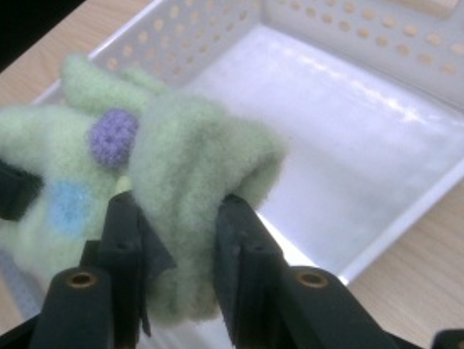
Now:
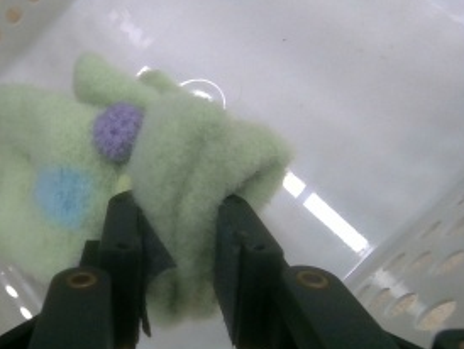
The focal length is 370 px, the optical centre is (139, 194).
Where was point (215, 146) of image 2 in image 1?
moved
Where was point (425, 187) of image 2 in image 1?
[389, 218]
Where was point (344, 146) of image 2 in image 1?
[335, 194]
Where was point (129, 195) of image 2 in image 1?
moved
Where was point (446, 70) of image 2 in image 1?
[396, 149]
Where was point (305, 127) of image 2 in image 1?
[310, 183]
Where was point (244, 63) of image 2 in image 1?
hidden
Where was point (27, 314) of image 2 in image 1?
hidden
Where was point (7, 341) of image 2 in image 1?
on the gripper
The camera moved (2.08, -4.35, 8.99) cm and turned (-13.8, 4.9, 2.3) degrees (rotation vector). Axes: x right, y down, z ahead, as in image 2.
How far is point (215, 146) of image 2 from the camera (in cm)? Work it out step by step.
In image 1: it moved, so can't triangulate
Depth by eye: about 8.4 cm
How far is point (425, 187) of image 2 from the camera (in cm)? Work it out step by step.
In image 1: (389, 218)
Lens distortion: small
Without the rotation = (389, 218) rotated by (13.8, -4.9, -2.3) degrees = (348, 120)
Shift in x = 348 - 425 = -77 px
Pixels from centre = 348 - 139 = 209 px
Depth = (focal length * move right - pixels from centre * move ahead) / shift = (370 * 2.08 - 209 * 8.99) / (-77) = (769.6 - 1878.91) / (-77) = -1109.31 / (-77) = 14.4 cm
